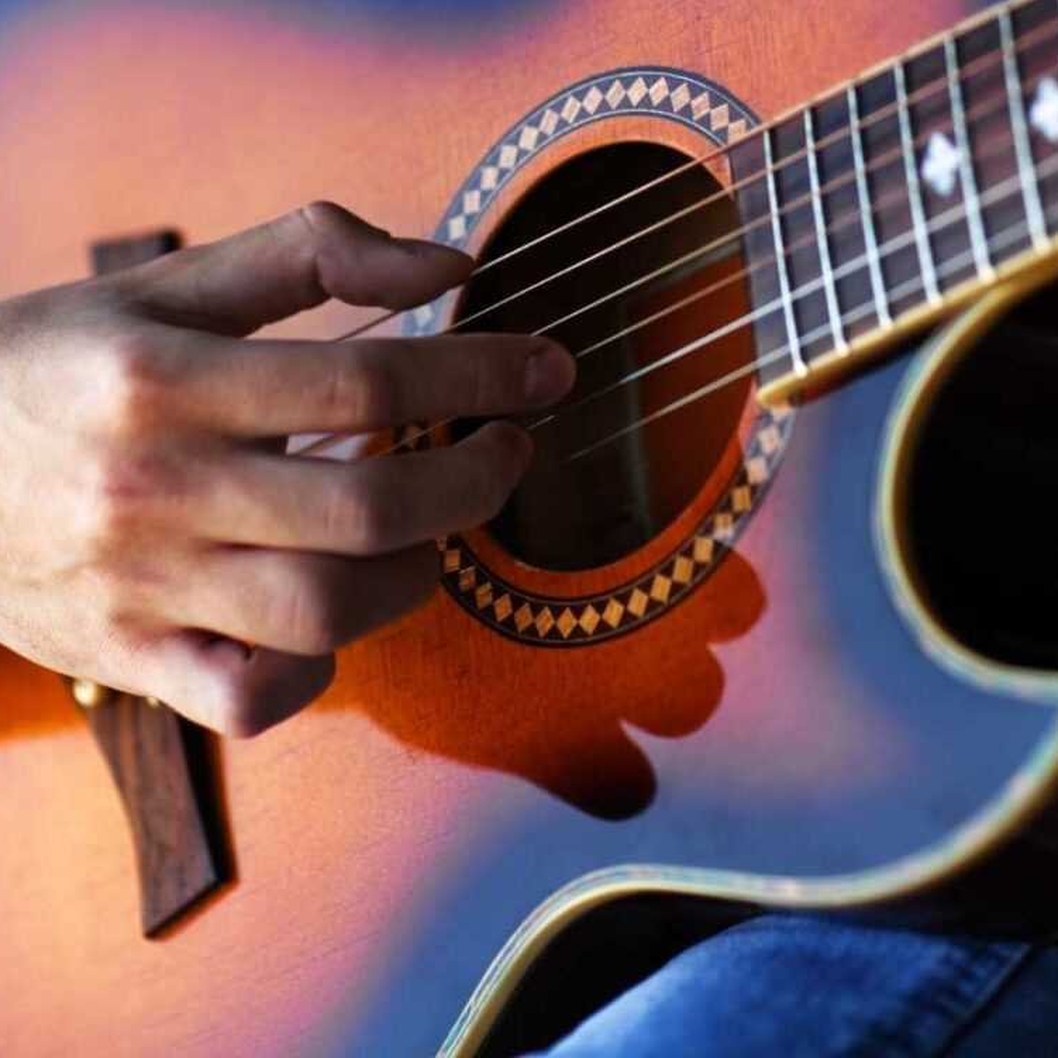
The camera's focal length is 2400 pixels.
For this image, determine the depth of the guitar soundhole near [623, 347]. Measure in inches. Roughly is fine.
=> 23 in.
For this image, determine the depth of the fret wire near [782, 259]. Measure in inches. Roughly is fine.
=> 20 in.
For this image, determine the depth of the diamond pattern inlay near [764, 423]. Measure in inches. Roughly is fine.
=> 21 in.
